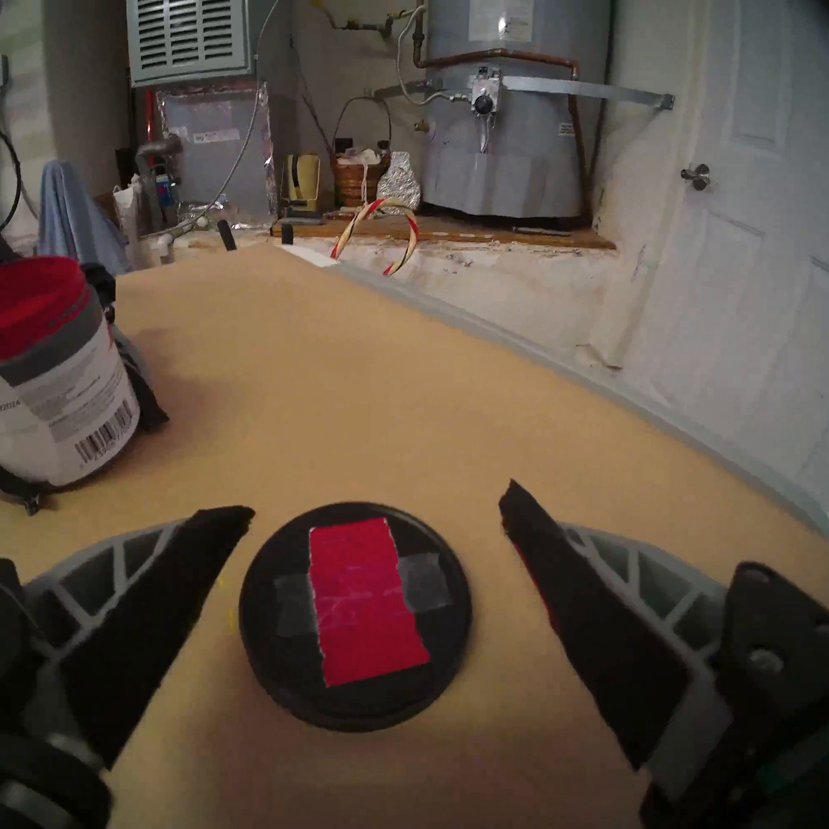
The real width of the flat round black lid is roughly 7 cm.
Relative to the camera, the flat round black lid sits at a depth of 12 cm.
